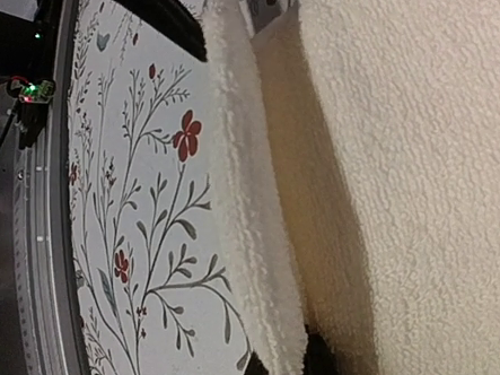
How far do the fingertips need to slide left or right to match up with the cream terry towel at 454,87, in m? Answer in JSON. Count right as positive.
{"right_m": 0.034}

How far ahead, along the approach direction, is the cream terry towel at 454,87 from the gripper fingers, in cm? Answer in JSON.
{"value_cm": 1.2}

